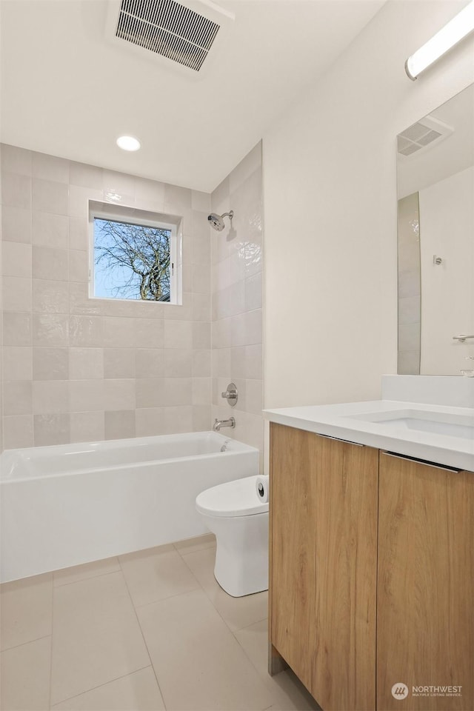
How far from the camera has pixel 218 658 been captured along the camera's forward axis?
1287 mm

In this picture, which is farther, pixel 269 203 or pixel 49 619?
pixel 269 203

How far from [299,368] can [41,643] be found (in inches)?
64.5

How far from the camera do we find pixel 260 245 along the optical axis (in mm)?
2389

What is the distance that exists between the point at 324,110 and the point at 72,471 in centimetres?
233

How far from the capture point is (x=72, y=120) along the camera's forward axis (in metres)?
2.18

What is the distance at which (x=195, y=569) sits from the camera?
1874 mm

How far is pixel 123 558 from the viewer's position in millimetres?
2004

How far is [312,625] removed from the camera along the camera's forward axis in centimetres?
99

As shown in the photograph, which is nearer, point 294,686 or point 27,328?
point 294,686

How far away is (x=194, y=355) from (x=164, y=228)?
1132mm

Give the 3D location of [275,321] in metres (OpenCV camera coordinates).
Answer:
(0.24, -0.21, 2.24)

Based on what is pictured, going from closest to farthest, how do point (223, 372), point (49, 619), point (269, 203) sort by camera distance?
point (49, 619) → point (269, 203) → point (223, 372)

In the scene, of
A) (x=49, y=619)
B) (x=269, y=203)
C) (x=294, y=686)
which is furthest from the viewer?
(x=269, y=203)

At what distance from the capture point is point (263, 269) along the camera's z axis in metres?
2.35

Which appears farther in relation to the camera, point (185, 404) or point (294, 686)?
point (185, 404)

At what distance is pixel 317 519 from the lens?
98cm

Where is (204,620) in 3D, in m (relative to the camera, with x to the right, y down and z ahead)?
(-0.13, 1.09, 1.49)

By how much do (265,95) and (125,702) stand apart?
2.74 metres

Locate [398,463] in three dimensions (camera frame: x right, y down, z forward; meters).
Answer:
(0.34, 0.22, 0.75)

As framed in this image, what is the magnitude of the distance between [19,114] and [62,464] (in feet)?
7.21

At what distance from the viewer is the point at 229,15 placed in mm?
1517

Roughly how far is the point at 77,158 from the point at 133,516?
8.08 ft
